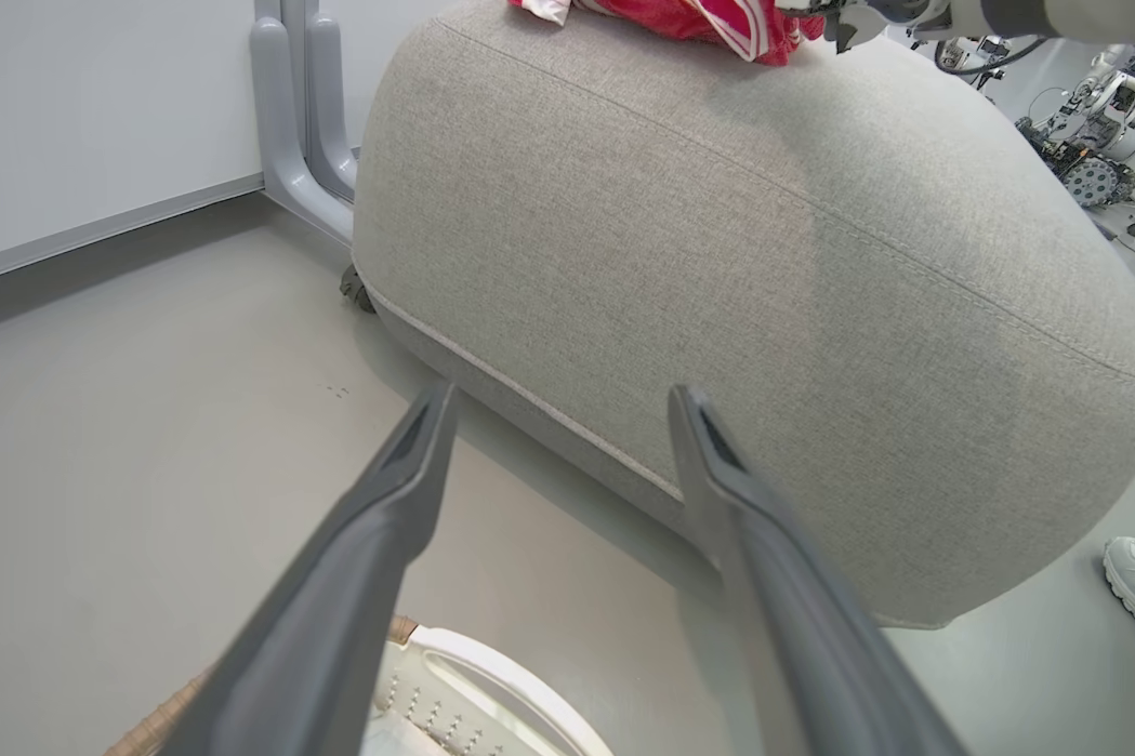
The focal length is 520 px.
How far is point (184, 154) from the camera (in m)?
0.519
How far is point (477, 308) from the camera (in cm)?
40.7
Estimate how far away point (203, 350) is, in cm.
52.3
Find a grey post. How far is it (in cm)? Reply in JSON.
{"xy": [298, 120], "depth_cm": 59.9}
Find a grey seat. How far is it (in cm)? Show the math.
Location: (774, 272)
Edges: (406, 38), (1116, 501)
Size in the image = √((1116 − 406)² + (501 − 38)²) = 848 px
Physical size ≈ 53.9 cm
Distance from the camera = focal length × physical size ÷ size in the image = 520 × 53.9 ÷ 848 = 33.1 cm
